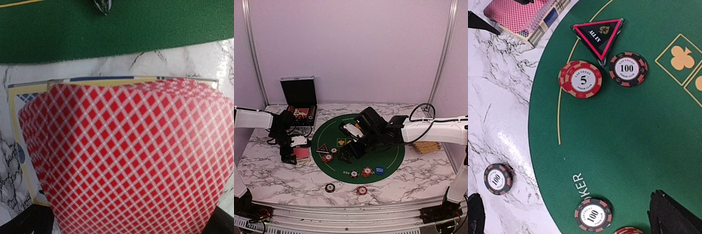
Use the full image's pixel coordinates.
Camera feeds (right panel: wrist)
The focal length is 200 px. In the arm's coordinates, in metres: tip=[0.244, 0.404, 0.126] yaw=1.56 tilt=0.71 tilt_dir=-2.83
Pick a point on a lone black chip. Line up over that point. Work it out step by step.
Lone black chip: at (498, 178)
Spot straight below the gripper: (593, 177)
Error right in the image ≈ -0.115 m
Error up in the image ≈ -0.005 m
Image right, in the arm's axes = (cos(yaw), sin(yaw)) = (cos(1.56), sin(1.56)) = (0.011, 1.000)
Image up, in the arm's axes = (-sin(yaw), cos(yaw)) = (-1.000, 0.011)
Move = error right × image right + error up × image up = -0.115 × (0.011, 1.000) + (-0.005) × (-1.000, 0.011) = (0.004, -0.115) m
New position = tip + move = (0.244, 0.404) + (0.004, -0.115) = (0.248, 0.289) m
Length of the move = √(0.004² + (-0.115)²) = 0.115 m
Already lined up (within 0.02 m)? 0.115 ≥ 0.02, so no
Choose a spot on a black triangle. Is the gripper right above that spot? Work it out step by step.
Black triangle: at (598, 37)
Spot straight below the gripper: (593, 177)
Error right in the image ≈ 0.013 m
Error up in the image ≈ 0.158 m
Image right, in the arm's axes = (cos(yaw), sin(yaw)) = (cos(1.56), sin(1.56)) = (0.011, 1.000)
Image up, in the arm's axes = (-sin(yaw), cos(yaw)) = (-1.000, 0.011)
Move = error right × image right + error up × image up = 0.013 × (0.011, 1.000) + 0.158 × (-1.000, 0.011) = (-0.158, 0.015) m
New position = tip + move = (0.244, 0.404) + (-0.158, 0.015) = (0.086, 0.419) m
Length of the move = √((-0.158)² + 0.015²) = 0.159 m
Lined up (within 0.02 m)? 0.159 ≥ 0.02, so no
